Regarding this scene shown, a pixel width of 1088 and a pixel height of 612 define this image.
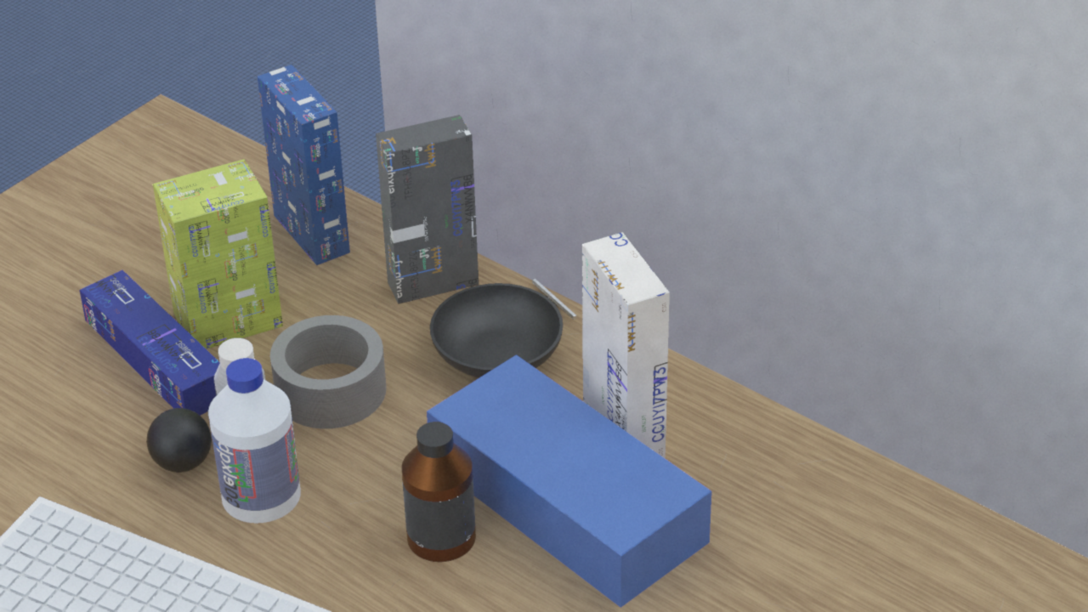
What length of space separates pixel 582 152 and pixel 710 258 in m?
0.196

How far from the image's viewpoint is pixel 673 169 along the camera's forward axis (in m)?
2.487

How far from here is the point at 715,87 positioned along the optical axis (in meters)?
2.377

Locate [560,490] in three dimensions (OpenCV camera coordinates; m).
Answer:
(0.014, 0.154, 1.851)

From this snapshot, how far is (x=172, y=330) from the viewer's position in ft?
6.735

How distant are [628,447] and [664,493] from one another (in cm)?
6.2

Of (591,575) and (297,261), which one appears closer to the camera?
(591,575)

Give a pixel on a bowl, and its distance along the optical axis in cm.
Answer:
[495, 327], 210.3 cm

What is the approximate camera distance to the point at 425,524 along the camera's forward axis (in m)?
1.850

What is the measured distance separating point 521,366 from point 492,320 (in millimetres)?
145

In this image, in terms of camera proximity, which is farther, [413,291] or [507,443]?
[413,291]

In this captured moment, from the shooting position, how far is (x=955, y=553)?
187.4cm

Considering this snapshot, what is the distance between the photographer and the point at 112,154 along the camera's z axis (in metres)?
2.333

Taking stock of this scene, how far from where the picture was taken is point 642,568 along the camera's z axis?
5.994ft

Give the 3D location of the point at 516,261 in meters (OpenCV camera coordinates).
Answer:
(-0.034, -0.056, 2.763)

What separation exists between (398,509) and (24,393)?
1.267 feet

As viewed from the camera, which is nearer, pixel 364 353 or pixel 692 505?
pixel 692 505

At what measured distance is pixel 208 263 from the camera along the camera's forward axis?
2032mm
